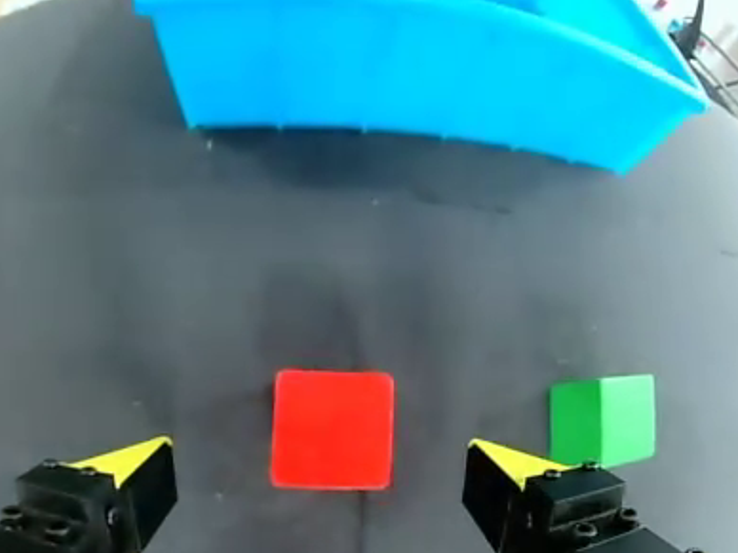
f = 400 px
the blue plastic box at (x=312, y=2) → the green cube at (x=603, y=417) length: 15.3 centimeters
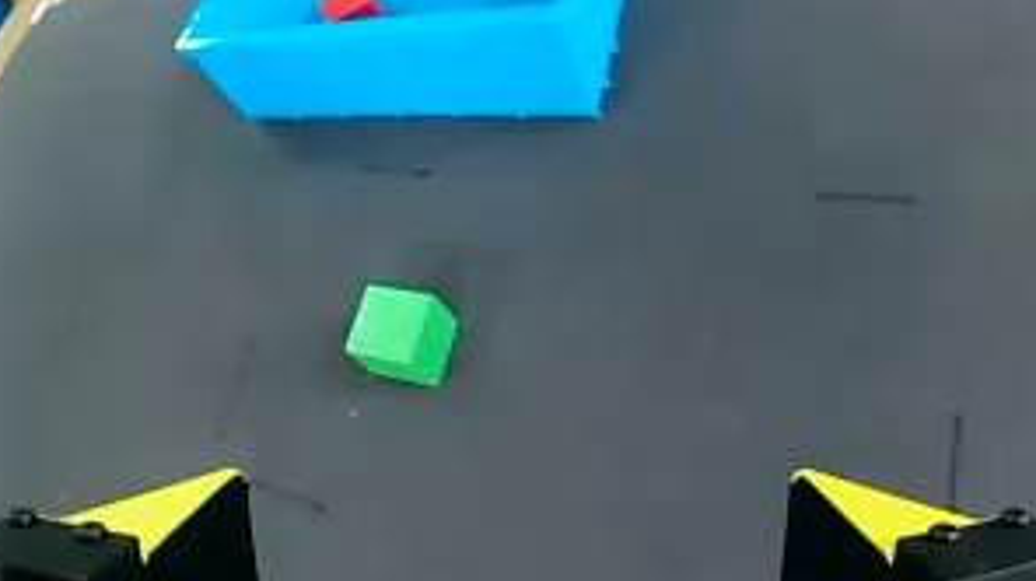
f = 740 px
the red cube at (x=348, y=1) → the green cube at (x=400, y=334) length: 20.7 centimeters
